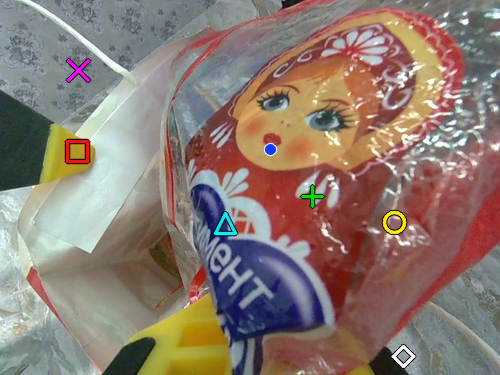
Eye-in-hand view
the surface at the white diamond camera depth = 347 millimetres.
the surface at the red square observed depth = 185 millimetres.
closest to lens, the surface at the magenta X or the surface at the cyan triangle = The surface at the cyan triangle.
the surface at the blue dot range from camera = 64 millimetres.
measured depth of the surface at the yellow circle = 53 millimetres.
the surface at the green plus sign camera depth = 57 millimetres.
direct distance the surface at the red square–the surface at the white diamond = 390 millimetres.
